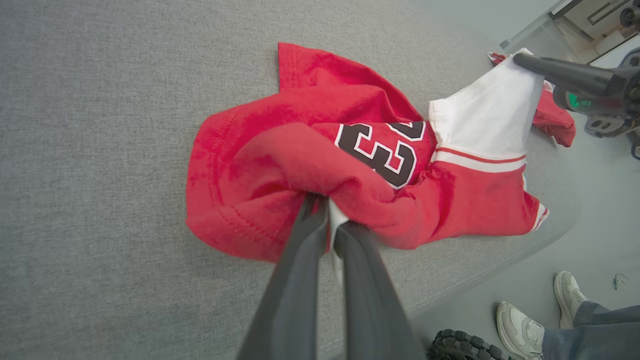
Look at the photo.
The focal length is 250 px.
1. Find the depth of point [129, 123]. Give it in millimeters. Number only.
153
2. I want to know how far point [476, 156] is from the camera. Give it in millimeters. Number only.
230
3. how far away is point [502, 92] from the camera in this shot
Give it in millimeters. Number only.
228
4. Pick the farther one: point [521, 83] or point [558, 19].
point [558, 19]
